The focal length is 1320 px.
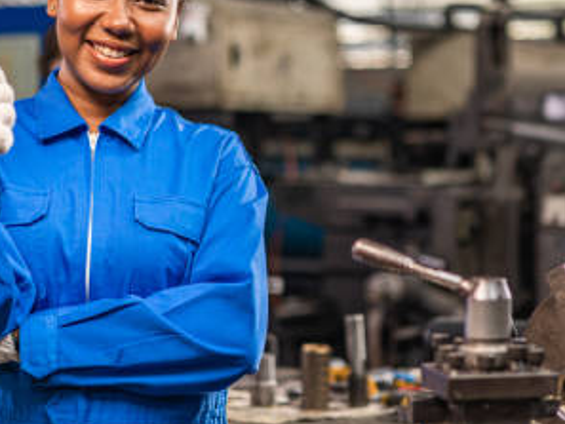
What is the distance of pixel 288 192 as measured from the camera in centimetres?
576

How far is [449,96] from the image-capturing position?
26.9 ft

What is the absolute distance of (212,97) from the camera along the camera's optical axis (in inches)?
243

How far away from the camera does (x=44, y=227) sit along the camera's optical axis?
151cm

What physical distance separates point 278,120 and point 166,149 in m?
5.74

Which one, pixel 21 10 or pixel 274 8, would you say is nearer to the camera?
pixel 21 10

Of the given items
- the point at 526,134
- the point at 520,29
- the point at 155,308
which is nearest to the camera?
the point at 155,308

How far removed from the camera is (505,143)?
15.7ft

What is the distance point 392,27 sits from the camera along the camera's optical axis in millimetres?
8009

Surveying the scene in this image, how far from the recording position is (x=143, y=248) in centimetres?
153

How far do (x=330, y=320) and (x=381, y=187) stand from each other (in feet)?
1.95

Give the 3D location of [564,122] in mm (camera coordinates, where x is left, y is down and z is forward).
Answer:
(-977, -309, 4521)

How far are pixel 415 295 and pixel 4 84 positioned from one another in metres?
3.57

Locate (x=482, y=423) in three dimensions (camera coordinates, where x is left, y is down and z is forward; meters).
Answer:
(-0.16, 0.17, 1.06)

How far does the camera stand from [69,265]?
4.96 ft

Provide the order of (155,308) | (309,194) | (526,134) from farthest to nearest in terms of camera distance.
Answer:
(309,194) → (526,134) → (155,308)

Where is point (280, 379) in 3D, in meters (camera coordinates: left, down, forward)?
(0.00, 0.39, 3.11)

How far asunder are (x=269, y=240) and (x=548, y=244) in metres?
2.06

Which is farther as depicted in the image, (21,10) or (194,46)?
(194,46)

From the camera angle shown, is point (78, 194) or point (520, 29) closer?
point (78, 194)

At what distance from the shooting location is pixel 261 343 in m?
1.53

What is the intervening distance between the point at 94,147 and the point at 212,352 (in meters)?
0.29

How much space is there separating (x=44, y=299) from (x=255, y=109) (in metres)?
5.09
